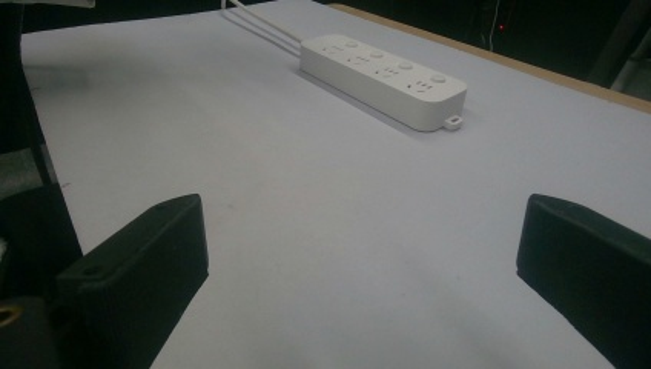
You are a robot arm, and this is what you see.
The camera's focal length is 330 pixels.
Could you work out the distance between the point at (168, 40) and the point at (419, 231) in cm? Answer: 45.2 cm
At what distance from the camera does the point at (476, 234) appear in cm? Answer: 21.5 cm
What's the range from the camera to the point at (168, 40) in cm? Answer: 47.5 cm
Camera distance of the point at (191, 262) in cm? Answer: 8.4 cm
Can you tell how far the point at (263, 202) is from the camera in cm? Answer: 23.0 cm
